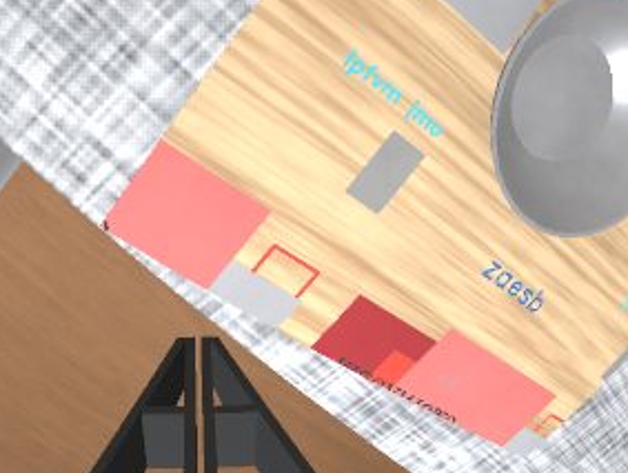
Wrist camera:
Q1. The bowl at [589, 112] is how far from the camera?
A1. Roughly 0.334 m.

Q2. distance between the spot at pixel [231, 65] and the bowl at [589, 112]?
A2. Roughly 0.215 m.

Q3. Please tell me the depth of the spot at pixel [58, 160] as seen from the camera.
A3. Roughly 0.292 m.

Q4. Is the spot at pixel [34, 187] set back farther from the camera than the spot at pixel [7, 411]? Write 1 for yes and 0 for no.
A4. 0

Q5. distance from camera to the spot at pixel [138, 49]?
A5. Roughly 0.274 m.

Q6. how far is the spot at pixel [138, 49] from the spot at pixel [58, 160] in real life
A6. Roughly 0.074 m.

